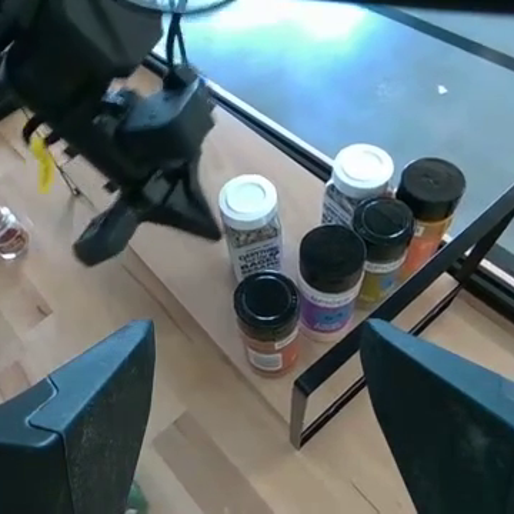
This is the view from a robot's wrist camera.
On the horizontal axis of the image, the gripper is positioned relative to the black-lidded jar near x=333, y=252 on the left.
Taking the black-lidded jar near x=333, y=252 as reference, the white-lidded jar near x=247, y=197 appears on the left side in the photo.
